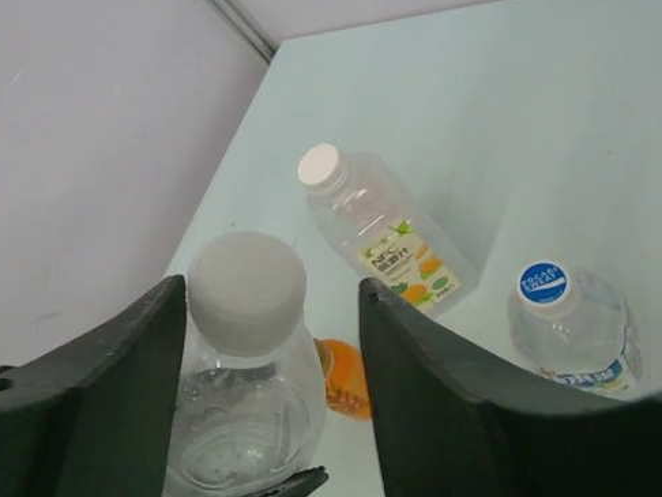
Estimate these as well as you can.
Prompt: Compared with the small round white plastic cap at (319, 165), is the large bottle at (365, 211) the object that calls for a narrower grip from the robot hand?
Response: No

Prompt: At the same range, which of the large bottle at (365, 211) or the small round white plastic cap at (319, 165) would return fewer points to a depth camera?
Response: The small round white plastic cap

